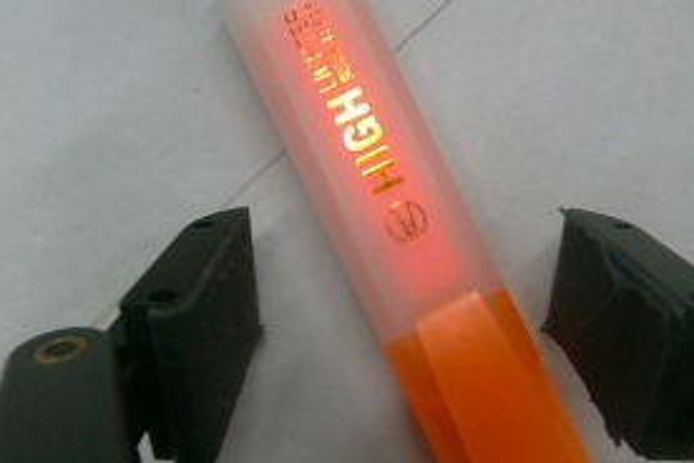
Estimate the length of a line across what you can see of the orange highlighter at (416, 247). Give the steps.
Actual size ≈ 2.4 cm
Opposite edges: (349, 281), (471, 221)
Size in pixels = √((471 - 349)² + (281 - 221)²) = 136 px
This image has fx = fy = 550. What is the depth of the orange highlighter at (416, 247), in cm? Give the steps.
Depth = focal length · actual size / size in pixels = 550 · 2.4 / 136 = 9.7 cm
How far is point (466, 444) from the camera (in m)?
0.09
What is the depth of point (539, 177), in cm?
10.8
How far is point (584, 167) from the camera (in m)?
0.11
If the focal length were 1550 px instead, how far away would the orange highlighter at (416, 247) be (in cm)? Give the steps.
Depth = focal length · actual size / size in pixels = 1550 · 2.4 / 136 = 27.4 cm
